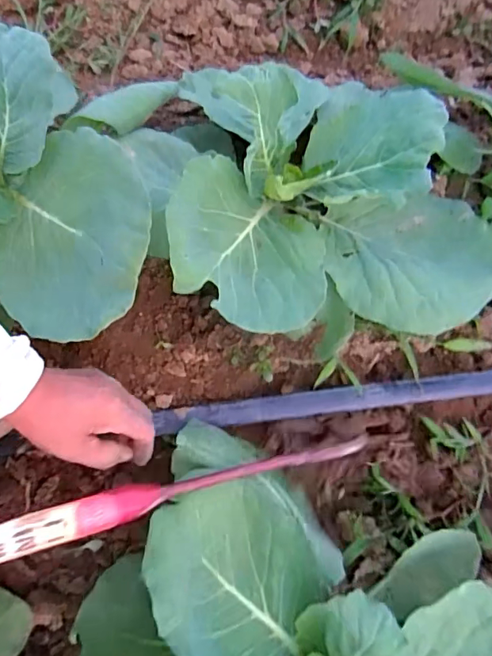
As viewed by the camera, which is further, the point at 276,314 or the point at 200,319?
the point at 200,319

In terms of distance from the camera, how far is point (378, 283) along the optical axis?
44.5 centimetres

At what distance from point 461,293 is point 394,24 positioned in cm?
56.5

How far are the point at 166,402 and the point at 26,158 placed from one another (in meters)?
0.263

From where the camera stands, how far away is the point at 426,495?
51.7cm

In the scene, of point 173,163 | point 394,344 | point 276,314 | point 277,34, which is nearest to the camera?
point 276,314

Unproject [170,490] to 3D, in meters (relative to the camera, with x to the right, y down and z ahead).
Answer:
(-0.059, 0.123, 0.395)

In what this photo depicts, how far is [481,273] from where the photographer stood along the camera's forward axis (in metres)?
0.456

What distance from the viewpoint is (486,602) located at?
17.01 inches

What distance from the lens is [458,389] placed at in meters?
0.495

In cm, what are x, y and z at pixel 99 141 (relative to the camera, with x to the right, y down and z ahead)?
(-12.1, -15.4, 37.7)

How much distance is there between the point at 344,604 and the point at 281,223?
308 mm

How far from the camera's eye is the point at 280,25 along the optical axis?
2.364 feet

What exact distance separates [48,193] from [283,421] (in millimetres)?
306

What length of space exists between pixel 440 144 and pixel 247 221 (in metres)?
0.184

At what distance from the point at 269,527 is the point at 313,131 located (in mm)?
371

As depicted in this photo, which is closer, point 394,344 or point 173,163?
point 173,163

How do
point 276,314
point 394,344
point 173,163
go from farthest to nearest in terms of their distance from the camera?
1. point 394,344
2. point 173,163
3. point 276,314

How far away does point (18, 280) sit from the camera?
42.7 cm

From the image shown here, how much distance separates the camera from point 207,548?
0.402 meters

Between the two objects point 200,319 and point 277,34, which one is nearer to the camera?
point 200,319

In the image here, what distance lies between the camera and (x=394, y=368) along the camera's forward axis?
0.534m

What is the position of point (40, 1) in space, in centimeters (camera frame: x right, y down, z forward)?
(-32.0, -50.8, 67.9)
